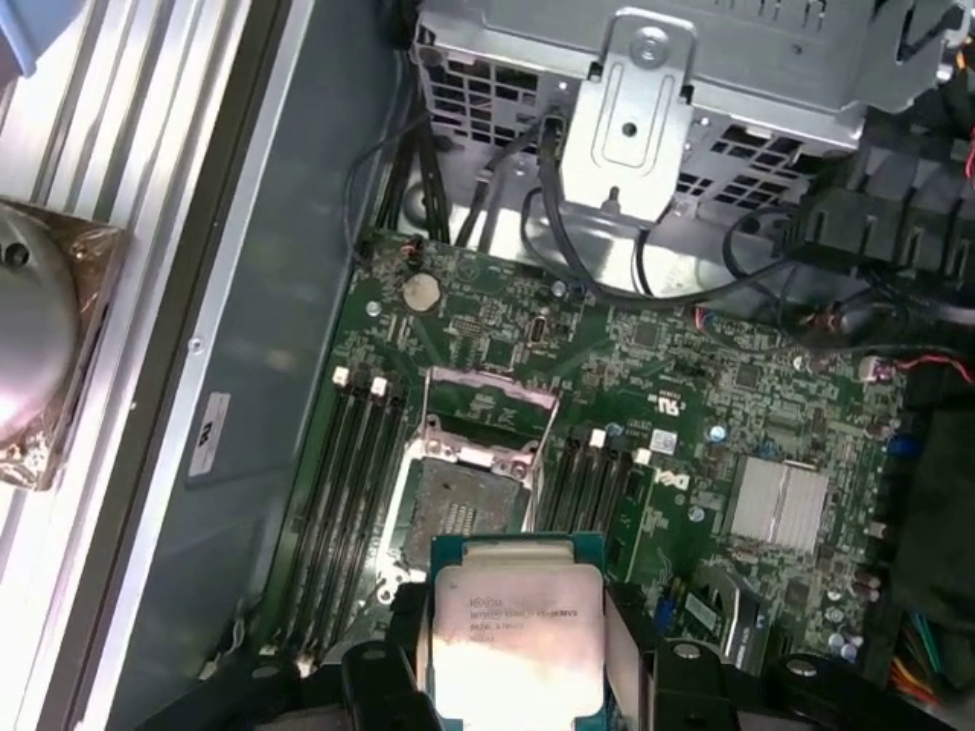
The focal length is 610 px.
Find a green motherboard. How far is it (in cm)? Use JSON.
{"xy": [637, 427], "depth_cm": 32.2}
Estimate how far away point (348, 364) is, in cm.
32.6
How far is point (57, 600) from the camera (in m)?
0.34
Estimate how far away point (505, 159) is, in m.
0.34
